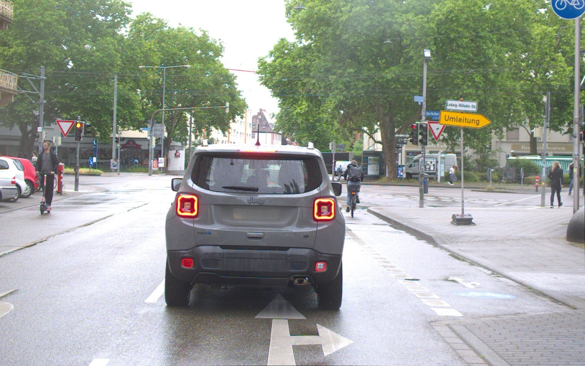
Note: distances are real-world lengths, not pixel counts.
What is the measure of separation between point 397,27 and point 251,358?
7242 cm

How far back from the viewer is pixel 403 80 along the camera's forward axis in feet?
260

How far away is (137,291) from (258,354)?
159 inches

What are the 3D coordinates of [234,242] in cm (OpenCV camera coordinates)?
(-53, 59, 983)

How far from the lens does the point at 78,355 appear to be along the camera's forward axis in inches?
319

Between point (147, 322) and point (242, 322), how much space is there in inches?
35.1

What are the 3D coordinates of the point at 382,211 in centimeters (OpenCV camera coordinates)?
(290, 102, 3287)

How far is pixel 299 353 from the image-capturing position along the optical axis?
8.45m

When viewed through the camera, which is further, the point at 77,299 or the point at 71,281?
the point at 71,281

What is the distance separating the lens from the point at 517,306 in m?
11.4

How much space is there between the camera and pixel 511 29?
7943 cm

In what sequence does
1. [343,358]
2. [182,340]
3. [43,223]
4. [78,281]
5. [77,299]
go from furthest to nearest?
[43,223]
[78,281]
[77,299]
[182,340]
[343,358]

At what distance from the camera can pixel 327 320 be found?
9.86 m

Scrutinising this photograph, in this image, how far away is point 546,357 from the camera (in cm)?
844

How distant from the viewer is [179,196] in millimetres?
10041

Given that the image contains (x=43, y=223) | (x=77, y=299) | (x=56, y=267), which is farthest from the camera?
(x=43, y=223)

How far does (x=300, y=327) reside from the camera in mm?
9789

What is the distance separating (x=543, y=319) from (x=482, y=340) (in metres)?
1.50

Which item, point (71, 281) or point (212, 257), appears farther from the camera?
point (71, 281)

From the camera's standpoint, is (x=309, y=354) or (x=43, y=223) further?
(x=43, y=223)

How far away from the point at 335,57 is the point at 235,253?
70.8 meters

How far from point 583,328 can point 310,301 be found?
271cm

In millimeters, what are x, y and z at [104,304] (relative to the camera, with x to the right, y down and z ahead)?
(-1961, 1307, 10990)
